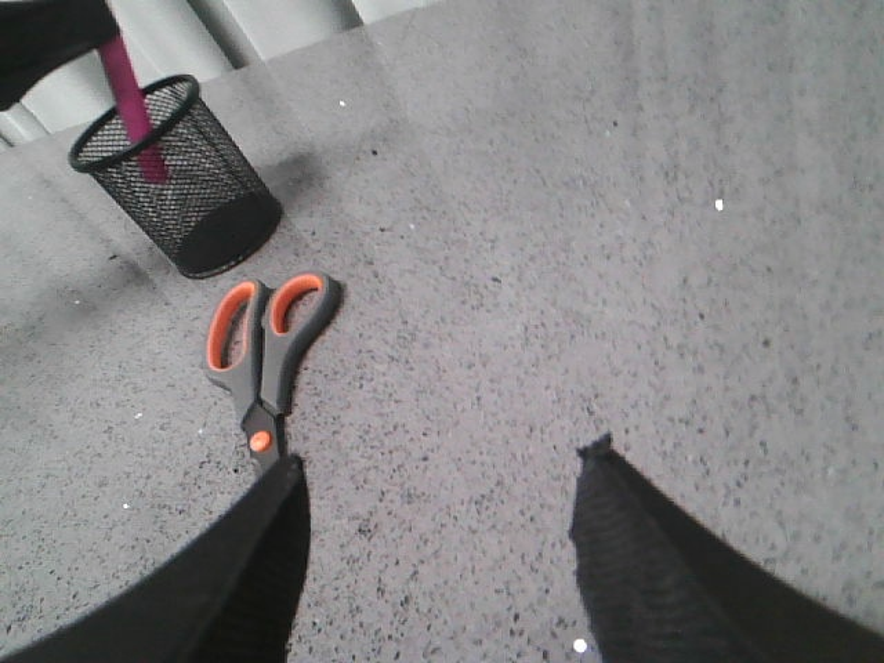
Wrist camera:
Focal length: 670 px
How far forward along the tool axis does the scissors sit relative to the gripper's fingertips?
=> 21.6 cm forward.
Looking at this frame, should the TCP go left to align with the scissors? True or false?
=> true
